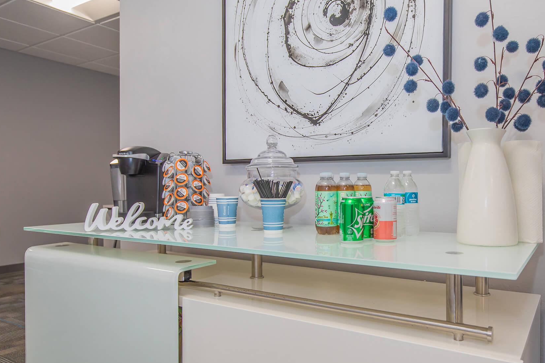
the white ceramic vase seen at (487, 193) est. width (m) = 0.14
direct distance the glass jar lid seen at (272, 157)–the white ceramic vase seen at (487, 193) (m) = 0.85
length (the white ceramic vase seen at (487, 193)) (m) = 0.30
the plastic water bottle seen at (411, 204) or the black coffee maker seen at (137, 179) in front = plastic water bottle
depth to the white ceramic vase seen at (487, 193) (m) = 1.25
